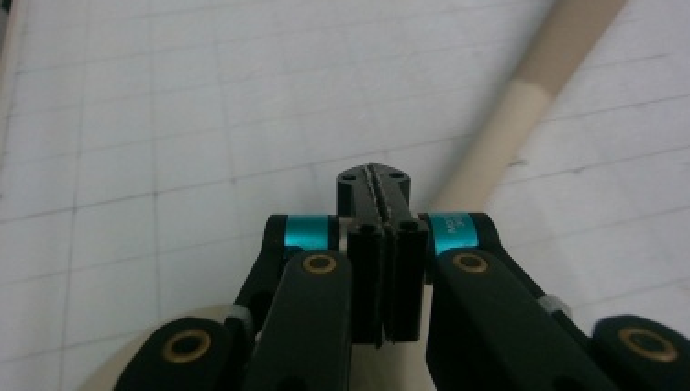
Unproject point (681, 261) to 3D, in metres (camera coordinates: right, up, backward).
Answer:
(0.097, -0.019, -0.119)

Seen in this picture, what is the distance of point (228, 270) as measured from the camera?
0.359ft

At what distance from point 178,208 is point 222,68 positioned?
55 millimetres

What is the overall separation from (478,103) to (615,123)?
4.8 cm

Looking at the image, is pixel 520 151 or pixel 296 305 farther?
pixel 520 151

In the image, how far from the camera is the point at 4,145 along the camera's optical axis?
12.2 centimetres

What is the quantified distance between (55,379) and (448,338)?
0.311 feet

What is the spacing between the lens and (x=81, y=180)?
0.118 meters

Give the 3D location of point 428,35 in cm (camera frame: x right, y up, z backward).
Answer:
(3.2, 6.2, -15.4)

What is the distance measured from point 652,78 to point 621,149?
3.9 centimetres

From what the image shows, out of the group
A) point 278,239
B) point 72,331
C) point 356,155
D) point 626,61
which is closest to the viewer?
point 278,239

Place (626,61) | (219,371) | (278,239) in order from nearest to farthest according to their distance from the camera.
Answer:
(219,371) → (278,239) → (626,61)

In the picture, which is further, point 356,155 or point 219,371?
point 356,155

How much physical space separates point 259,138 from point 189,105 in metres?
0.028

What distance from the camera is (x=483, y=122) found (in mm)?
137

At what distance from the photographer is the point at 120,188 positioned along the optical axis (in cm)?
11.8

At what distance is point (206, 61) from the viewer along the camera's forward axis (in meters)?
0.142

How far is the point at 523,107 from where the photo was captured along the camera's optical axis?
14.1 cm

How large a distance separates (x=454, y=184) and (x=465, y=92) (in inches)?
1.58

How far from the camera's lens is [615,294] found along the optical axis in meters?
0.113

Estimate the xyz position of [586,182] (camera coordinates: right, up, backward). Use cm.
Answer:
(7.6, 0.4, -12.9)

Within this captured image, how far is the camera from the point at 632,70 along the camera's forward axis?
0.152 meters

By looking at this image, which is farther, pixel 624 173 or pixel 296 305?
pixel 624 173
